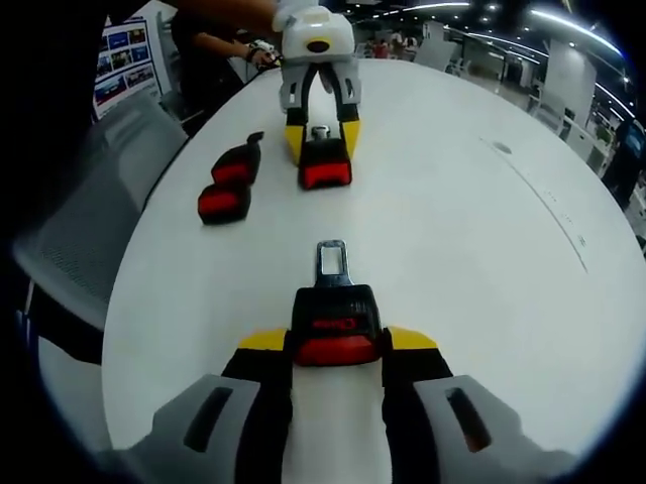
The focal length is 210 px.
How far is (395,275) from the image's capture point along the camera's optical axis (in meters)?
0.154

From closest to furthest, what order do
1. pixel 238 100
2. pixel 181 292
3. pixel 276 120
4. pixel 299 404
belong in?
pixel 299 404 → pixel 181 292 → pixel 276 120 → pixel 238 100

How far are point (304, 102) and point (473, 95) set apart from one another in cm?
76.1

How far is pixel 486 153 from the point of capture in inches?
10.09

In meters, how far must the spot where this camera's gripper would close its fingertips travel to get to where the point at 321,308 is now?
0.024

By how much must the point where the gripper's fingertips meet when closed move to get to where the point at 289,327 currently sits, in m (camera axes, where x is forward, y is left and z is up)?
(0.011, 0.032, -0.001)

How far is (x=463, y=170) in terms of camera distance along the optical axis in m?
0.228

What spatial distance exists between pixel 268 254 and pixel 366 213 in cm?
9.6

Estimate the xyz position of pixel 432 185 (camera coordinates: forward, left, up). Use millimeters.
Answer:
(214, -114, 58)

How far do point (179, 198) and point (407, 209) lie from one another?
1.006ft

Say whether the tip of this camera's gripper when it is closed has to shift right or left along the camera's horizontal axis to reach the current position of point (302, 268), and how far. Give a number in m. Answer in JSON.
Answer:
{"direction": "left", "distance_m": 0.026}

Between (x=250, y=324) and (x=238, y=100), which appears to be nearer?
(x=250, y=324)

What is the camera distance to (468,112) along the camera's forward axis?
38.4 centimetres

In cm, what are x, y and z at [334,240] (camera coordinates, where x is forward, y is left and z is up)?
(17.9, -0.4, -0.3)

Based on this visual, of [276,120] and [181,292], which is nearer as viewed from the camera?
[181,292]

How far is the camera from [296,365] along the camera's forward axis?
0.120m

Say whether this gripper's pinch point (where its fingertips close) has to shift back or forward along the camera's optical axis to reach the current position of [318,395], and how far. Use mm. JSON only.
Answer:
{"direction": "back", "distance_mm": 20}

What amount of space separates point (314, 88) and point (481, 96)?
26.36 inches

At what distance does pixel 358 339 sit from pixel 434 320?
0.210ft

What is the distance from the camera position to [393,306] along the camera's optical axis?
13.9 centimetres

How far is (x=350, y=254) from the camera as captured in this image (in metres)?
0.170

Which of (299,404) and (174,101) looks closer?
(299,404)

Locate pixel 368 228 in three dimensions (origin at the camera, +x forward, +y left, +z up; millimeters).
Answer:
(184, -34, 8)

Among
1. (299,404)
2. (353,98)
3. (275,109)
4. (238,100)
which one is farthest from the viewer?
(238,100)

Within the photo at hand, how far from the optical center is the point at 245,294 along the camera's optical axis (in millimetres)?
155

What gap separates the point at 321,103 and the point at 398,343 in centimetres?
50.2

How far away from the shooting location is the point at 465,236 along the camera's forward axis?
167 millimetres
